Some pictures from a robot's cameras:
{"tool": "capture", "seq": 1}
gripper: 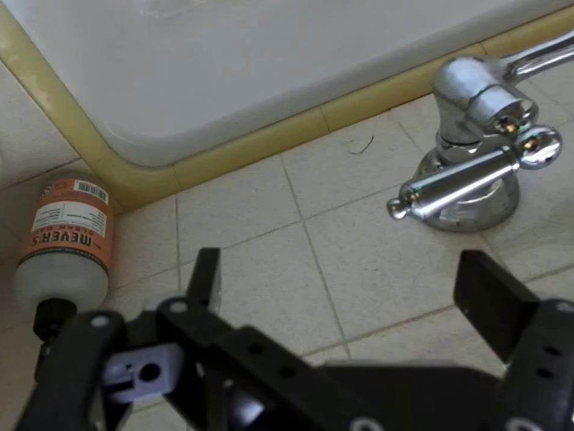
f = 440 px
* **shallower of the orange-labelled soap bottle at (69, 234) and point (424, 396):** point (424, 396)
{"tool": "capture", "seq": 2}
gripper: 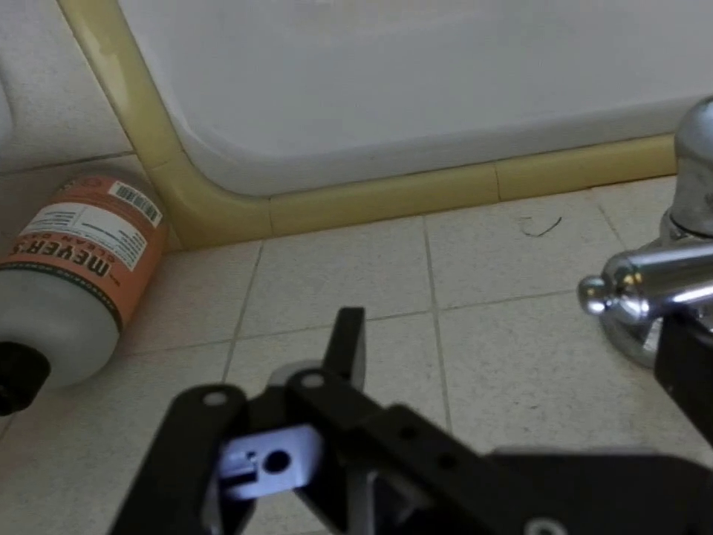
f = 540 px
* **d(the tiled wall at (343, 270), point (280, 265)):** 0.04 m
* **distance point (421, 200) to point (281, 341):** 0.13 m
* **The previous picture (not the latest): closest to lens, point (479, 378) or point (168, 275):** point (479, 378)
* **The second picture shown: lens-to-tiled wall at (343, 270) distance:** 0.33 m
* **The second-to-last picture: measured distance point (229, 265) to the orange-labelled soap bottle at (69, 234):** 0.12 m
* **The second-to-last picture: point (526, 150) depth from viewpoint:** 0.21 m
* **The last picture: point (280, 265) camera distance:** 0.34 m
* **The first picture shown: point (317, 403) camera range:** 0.07 m
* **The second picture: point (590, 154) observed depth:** 0.34 m
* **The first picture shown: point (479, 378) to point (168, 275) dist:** 0.29 m
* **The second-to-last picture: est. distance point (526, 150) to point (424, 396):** 0.16 m
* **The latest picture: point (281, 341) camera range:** 0.29 m
